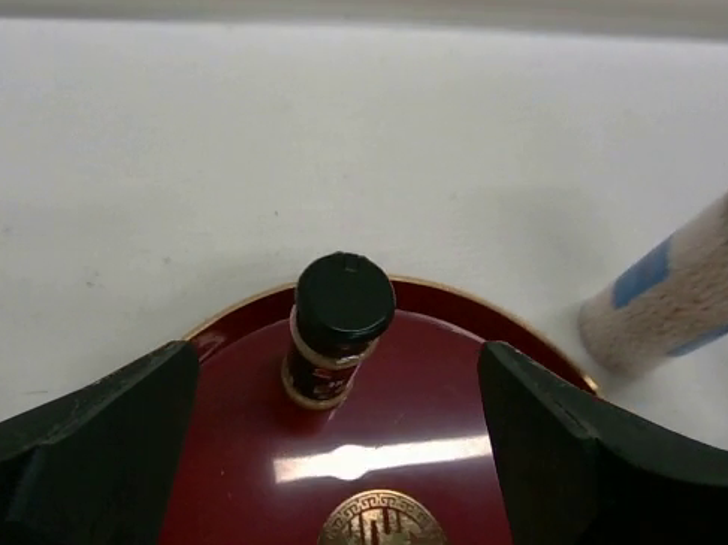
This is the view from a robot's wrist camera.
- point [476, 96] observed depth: 17.9 inches
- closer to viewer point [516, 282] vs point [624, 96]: point [516, 282]
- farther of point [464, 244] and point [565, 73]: point [565, 73]
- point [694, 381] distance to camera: 14.9 inches
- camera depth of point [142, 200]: 14.1 inches
